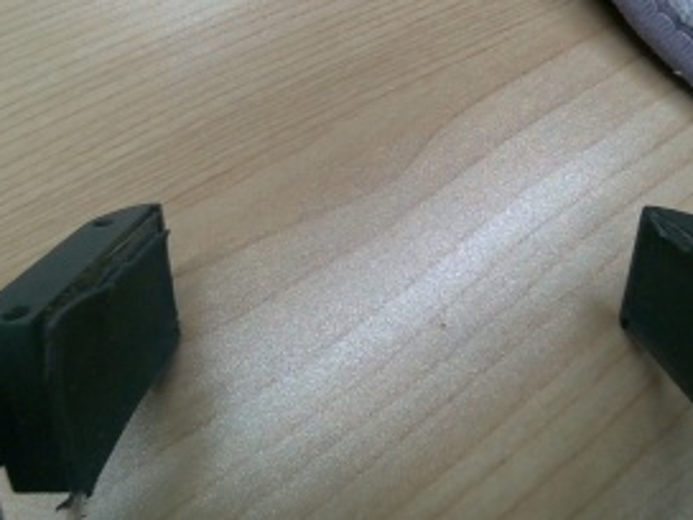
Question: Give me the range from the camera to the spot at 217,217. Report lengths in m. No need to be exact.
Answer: 0.11

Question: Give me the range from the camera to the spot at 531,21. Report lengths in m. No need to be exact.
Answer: 0.13

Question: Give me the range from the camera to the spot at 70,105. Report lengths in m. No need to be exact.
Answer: 0.12

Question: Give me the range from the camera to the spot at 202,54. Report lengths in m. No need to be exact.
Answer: 0.13

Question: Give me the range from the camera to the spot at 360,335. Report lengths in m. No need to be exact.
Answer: 0.10

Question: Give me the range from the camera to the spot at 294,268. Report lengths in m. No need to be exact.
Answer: 0.11

